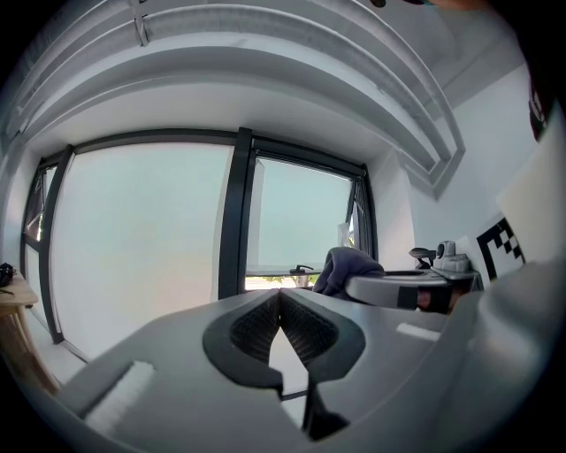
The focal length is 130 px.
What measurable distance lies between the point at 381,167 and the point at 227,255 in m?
1.129

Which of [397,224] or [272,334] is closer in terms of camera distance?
[272,334]

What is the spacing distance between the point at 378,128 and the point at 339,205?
2.021 ft

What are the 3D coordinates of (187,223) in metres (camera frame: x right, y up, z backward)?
(-0.523, 0.015, -0.656)

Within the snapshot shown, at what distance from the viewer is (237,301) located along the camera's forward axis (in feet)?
0.273

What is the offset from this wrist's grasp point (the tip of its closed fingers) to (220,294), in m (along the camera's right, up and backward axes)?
(-0.260, -0.229, -0.378)

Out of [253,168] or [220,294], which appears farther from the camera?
[253,168]

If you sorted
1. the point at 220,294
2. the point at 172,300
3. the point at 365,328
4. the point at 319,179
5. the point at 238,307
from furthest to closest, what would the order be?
the point at 319,179 → the point at 172,300 → the point at 220,294 → the point at 238,307 → the point at 365,328

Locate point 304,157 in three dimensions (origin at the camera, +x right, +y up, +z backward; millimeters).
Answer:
(138, 416, -746)

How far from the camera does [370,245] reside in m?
0.820

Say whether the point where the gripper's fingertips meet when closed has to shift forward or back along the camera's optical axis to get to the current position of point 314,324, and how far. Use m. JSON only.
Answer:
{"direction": "back", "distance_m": 0.041}

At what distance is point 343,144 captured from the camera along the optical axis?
2.472ft

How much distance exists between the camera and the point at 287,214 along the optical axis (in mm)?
900

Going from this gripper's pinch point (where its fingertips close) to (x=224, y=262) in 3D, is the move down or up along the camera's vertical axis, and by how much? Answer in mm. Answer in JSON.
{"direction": "down", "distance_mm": 95}

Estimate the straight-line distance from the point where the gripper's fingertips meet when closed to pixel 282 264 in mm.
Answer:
860

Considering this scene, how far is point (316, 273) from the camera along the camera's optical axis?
0.992 metres

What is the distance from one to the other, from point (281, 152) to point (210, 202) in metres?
0.494

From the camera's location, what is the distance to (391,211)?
73.0 centimetres

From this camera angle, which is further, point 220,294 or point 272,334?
point 220,294

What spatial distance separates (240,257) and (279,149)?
607mm

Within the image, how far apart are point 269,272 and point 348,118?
1063 millimetres

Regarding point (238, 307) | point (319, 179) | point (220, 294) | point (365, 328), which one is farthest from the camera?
point (319, 179)

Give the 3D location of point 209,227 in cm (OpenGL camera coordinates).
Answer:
(-40.7, -1.0, -69.4)

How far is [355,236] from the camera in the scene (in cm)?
98.0

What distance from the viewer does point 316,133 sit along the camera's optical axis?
0.686 metres

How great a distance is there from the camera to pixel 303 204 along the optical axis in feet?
3.036

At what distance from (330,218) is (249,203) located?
2.144 ft
